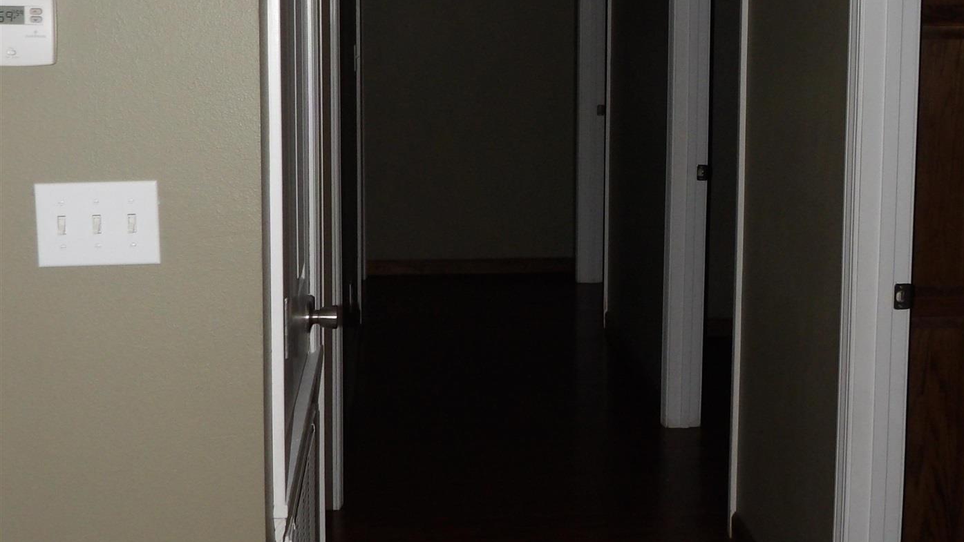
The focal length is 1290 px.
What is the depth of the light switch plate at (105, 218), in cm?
175.5
